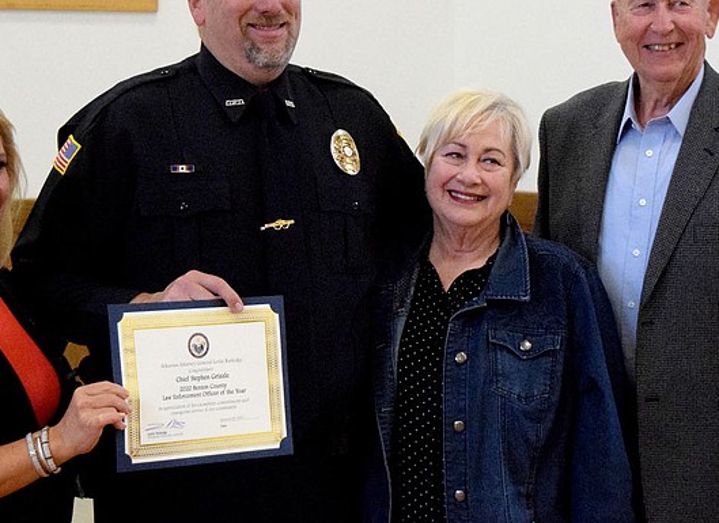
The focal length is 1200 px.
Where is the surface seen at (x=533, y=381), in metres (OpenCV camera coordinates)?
(0.31, 0.21, 2.16)

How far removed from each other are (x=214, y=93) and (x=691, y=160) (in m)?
0.93

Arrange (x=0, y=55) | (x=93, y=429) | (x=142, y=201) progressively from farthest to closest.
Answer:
(x=0, y=55), (x=142, y=201), (x=93, y=429)

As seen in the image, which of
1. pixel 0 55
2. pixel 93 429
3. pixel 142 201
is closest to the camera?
pixel 93 429

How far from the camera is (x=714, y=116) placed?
7.74ft

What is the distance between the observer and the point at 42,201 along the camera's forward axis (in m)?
2.29

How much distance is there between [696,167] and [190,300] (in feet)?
3.30

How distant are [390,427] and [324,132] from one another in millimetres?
610

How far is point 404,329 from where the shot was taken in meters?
2.22

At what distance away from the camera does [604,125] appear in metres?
2.51

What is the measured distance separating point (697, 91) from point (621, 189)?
0.24m

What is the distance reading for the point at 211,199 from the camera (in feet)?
7.37

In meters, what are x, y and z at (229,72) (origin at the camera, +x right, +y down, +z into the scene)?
(-0.25, -0.37, 2.33)

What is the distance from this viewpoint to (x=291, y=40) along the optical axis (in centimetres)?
233

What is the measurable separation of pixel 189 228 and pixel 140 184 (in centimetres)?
13

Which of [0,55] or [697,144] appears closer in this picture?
[697,144]

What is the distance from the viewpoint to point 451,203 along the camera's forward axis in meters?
2.21

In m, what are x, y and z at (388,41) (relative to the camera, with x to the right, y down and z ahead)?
(0.17, -1.35, 7.38)

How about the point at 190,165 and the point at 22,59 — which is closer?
the point at 190,165

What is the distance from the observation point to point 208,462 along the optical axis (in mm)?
2034

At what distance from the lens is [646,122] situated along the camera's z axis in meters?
2.46

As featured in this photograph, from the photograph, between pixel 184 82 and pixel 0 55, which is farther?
pixel 0 55

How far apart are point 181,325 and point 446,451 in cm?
52
